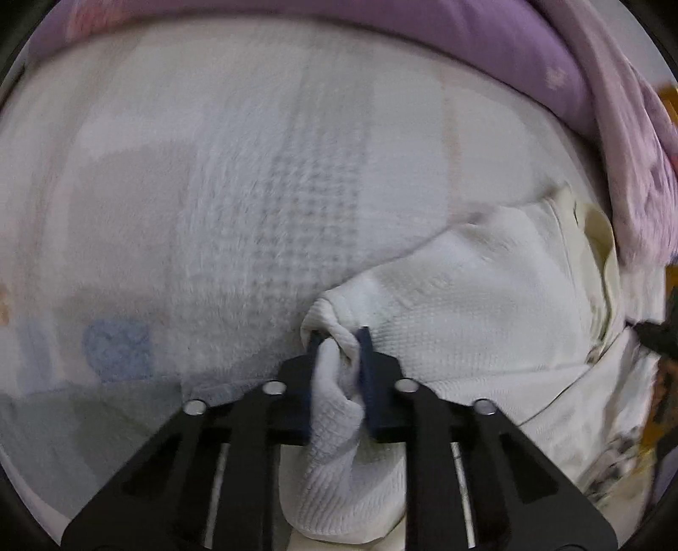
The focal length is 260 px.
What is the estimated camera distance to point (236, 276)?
12.6cm

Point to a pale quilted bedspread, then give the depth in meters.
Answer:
(237, 178), 0.129 meters

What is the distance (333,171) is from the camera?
0.461ft

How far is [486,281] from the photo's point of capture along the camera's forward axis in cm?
13.7

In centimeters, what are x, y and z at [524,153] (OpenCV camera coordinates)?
(17.9, -11.5, 18.2)

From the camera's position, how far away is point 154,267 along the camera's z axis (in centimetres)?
11.6

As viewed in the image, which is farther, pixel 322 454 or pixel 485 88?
pixel 485 88

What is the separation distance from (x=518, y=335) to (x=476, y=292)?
48mm

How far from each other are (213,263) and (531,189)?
0.26 metres

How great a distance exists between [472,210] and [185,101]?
0.21 m

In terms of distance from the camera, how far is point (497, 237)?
141mm

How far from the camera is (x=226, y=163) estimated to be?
128 mm

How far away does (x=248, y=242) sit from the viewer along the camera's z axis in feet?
0.42

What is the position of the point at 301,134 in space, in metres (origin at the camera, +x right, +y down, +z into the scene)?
(-0.021, -0.082, 0.138)

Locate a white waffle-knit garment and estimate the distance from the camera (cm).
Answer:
(475,297), 13.5 cm

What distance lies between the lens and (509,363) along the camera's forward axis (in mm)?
135

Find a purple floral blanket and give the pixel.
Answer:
(585, 98)

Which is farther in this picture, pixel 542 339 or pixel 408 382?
pixel 542 339

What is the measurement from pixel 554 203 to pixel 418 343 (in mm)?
172

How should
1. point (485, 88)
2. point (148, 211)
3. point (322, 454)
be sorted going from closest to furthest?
point (322, 454) < point (148, 211) < point (485, 88)
